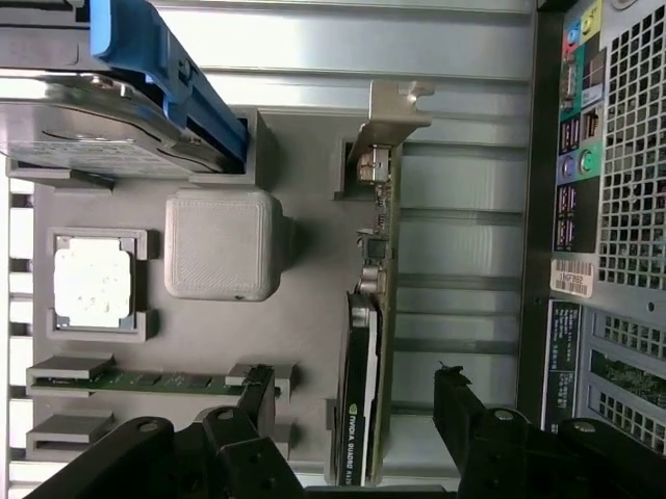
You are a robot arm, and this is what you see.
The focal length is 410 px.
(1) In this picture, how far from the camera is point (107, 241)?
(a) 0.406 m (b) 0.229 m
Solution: b
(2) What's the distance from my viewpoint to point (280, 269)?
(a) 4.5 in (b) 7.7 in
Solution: a
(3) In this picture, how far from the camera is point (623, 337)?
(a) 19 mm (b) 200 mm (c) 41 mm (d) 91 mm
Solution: b
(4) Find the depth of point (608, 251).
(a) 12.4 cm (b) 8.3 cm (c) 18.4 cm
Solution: c
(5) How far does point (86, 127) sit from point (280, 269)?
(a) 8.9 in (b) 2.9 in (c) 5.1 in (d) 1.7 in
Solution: b
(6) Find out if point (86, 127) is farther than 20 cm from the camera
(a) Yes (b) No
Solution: b
